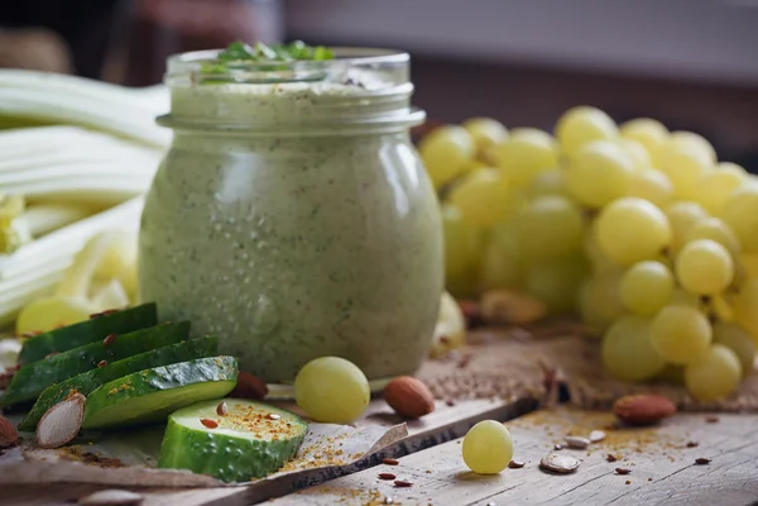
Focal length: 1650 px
estimated depth of the cucumber slice seen at (118, 372) (metres) = 0.396
the glass jar width (metres) = 0.087
the parsley garnish real-world length (metres) = 0.030
larger physical object the cucumber slice seen at (118, 372) or the green grape seen at (460, 252) = cucumber slice
the almond seen at (511, 308) length estimate (metres) = 0.020
the parsley garnish or the green grape seen at (460, 252) in front = parsley garnish
